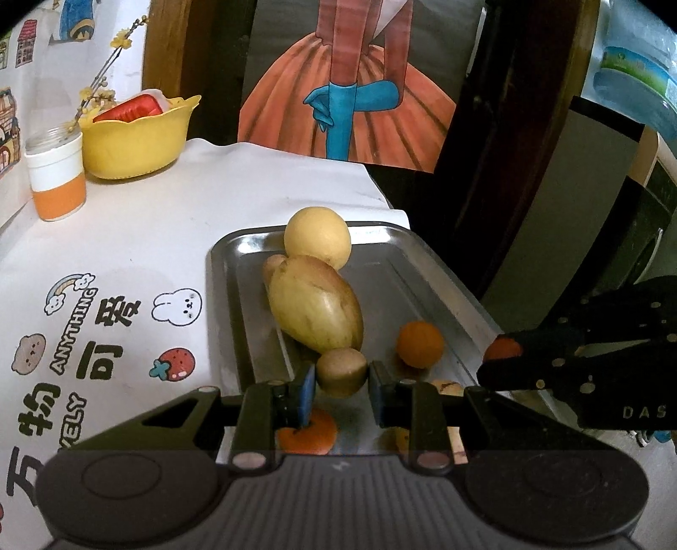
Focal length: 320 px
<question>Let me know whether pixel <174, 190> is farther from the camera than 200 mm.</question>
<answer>yes</answer>
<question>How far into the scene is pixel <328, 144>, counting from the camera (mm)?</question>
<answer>Looking through the camera, pixel <328, 144> is about 781 mm away.</answer>
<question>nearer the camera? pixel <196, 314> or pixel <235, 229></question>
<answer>Pixel <196, 314> and pixel <235, 229> differ in depth, and the closer of them is pixel <196, 314>.</answer>
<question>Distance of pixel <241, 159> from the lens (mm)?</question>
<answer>The z-distance from the camera to pixel <241, 159> is 462 mm.</answer>
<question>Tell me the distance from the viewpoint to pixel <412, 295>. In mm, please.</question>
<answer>Seen from the camera, pixel <412, 295> lies at a depth of 267 mm.</answer>
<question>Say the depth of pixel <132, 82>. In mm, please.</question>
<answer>In camera coordinates, pixel <132, 82> has a depth of 378 mm.</answer>
